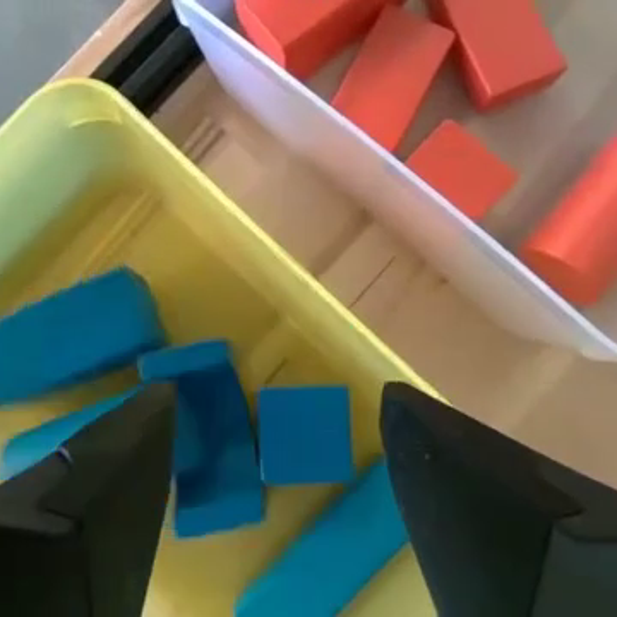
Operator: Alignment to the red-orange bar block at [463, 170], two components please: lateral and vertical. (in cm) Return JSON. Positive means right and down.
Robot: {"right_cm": 6.3, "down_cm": -3.8}
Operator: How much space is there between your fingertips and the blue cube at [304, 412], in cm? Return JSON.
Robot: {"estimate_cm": 6.9}
